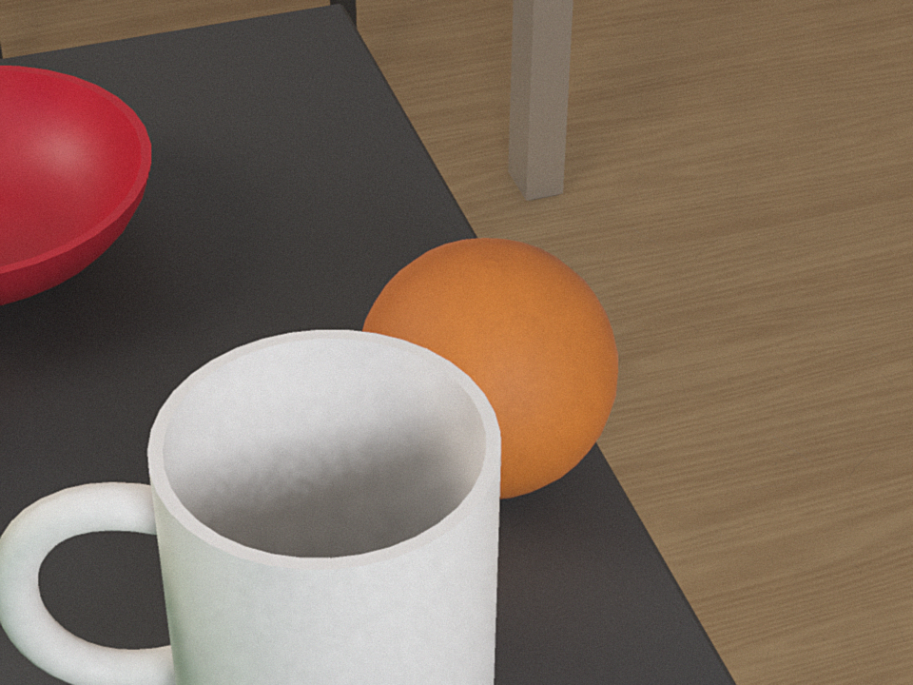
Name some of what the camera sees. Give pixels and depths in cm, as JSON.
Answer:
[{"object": "ball", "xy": [513, 346], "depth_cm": 47.5}]

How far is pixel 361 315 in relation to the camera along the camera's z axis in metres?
0.577

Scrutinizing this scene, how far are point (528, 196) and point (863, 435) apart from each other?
45.1cm

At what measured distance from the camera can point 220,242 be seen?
1.979 feet

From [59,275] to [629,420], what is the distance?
49.20 inches

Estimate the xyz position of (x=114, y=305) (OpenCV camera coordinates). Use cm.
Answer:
(-10.0, -1.1, 57.9)

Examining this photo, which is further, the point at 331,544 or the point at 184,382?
the point at 331,544

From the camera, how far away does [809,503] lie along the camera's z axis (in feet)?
5.564

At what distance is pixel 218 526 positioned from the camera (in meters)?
0.449

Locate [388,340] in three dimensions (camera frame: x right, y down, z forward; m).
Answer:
(-0.015, -0.001, 0.431)

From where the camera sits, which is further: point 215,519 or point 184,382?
point 215,519

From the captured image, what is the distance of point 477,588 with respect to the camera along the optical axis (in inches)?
16.10

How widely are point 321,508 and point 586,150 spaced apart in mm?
1664

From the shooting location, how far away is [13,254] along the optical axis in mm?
591

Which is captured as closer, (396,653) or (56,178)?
(396,653)

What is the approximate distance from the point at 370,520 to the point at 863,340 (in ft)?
4.777

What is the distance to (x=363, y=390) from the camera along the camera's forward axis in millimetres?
440

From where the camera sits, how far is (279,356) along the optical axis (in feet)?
1.416
